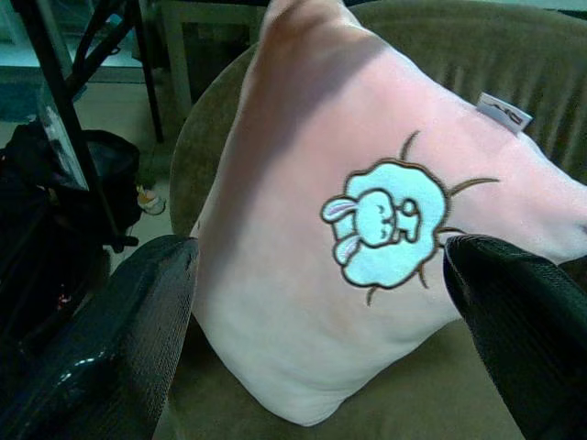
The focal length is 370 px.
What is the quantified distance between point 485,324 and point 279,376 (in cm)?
32.7

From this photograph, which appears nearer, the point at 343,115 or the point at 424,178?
the point at 424,178

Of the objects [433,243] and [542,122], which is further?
[542,122]

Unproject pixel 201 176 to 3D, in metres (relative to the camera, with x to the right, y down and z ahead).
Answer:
(-0.116, -0.051, 0.472)

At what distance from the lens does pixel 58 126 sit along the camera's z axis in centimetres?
94.9

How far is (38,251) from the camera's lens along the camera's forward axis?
0.88 meters

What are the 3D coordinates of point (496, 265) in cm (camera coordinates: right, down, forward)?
(4.4, 1.1, 7.9)

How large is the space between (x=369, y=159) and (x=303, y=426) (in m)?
0.32

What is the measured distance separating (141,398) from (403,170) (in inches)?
8.07

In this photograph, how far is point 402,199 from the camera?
0.24 meters

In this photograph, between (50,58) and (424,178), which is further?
(50,58)

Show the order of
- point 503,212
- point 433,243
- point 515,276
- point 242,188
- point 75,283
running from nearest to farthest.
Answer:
1. point 515,276
2. point 503,212
3. point 433,243
4. point 242,188
5. point 75,283

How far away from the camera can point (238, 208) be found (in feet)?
1.10

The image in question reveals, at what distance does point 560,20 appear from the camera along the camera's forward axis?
1.770ft

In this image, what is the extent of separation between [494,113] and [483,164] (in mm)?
42

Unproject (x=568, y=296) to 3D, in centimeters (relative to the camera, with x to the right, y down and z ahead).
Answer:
(4.9, 1.4, 6.5)

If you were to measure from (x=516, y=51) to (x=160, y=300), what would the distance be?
0.63 m

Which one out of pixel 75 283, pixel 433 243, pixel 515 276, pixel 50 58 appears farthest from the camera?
pixel 75 283

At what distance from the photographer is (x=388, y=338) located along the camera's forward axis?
293 millimetres

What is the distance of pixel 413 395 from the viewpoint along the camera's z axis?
1.446ft

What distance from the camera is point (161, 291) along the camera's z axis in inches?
2.99

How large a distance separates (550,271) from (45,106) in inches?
45.03

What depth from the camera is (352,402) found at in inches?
17.11
